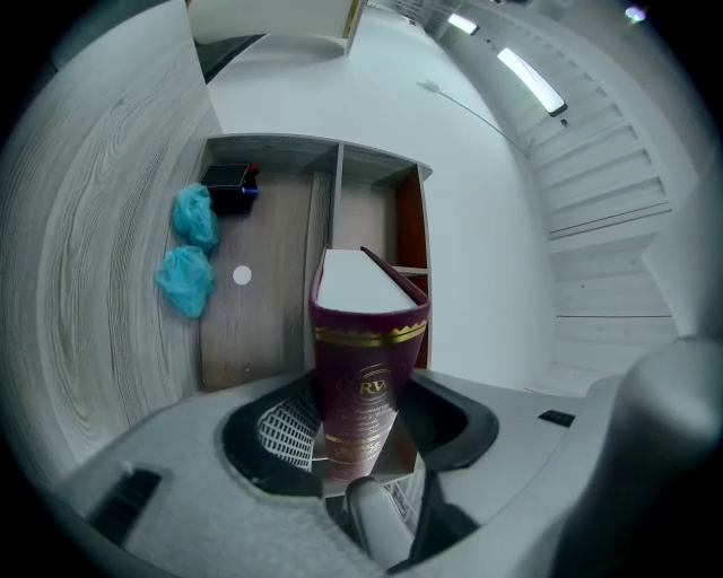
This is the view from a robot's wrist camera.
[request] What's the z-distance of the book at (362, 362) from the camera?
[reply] I'd say 0.058 metres.
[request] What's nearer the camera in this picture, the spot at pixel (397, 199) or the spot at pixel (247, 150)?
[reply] That's the spot at pixel (247, 150).
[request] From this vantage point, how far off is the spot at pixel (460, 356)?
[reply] Its depth is about 0.567 metres.
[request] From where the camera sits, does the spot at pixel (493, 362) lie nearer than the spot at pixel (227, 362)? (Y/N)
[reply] N
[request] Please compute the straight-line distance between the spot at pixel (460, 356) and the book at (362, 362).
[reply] roughly 0.673 metres
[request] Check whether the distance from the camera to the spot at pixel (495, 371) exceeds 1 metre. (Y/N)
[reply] N
